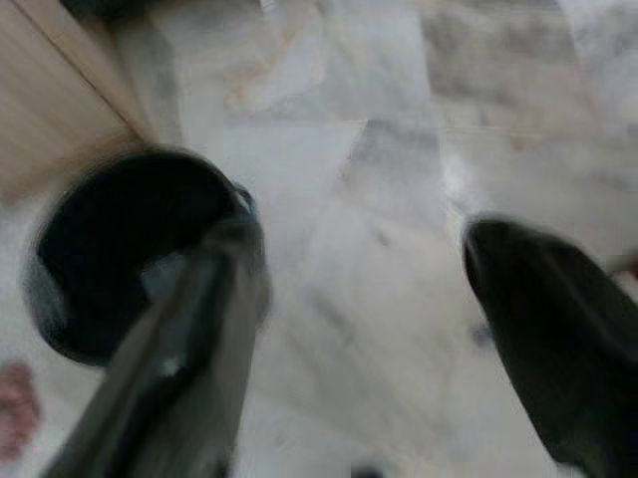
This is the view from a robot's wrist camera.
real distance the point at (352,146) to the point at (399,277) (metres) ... 0.29
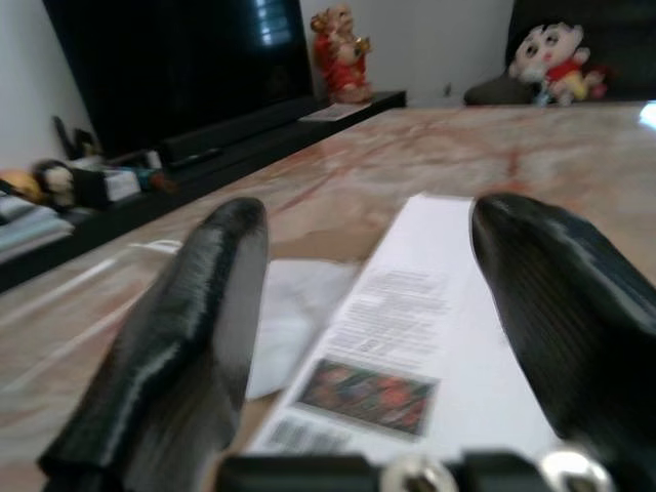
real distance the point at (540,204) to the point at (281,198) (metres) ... 0.44
